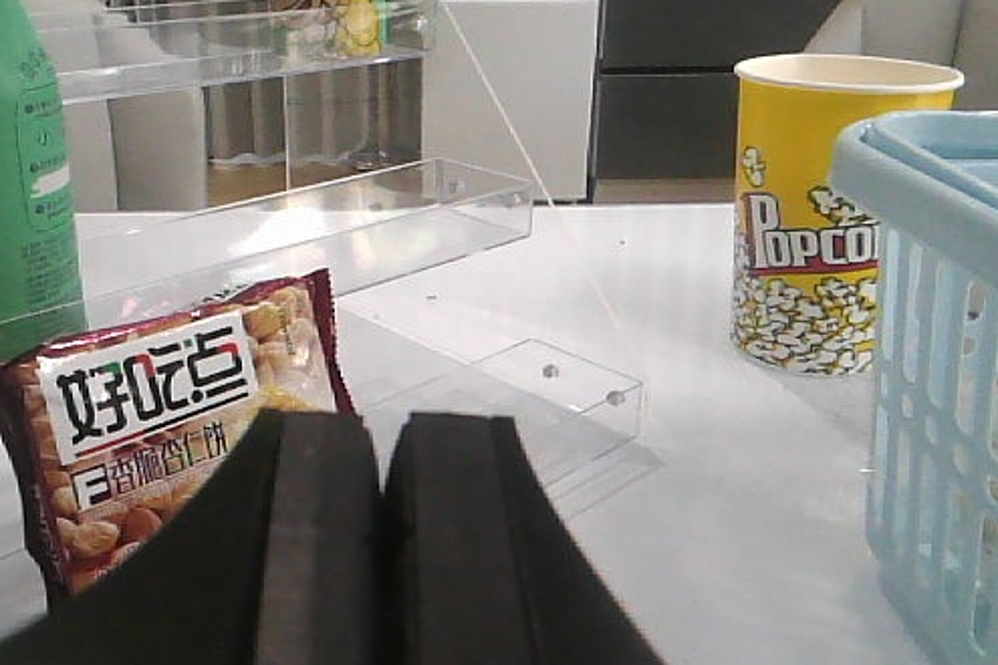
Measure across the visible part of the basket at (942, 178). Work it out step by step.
Real span: about 20.6 cm
Opposite edges: (930, 113), (930, 651)
Apparent span = 651 - 113 = 538 px
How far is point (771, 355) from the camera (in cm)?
60.2
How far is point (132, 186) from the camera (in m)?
1.70
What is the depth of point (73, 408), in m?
0.34
